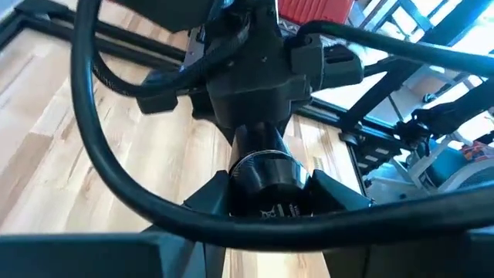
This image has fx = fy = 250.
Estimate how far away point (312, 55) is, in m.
0.16
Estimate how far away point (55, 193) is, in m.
0.32
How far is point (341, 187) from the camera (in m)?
0.09
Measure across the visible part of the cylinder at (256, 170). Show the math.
True size ≈ 3.1 cm
Edges: (229, 172), (304, 168)
Apparent size = √((304 - 229)² + (172 - 168)²) = 75 px
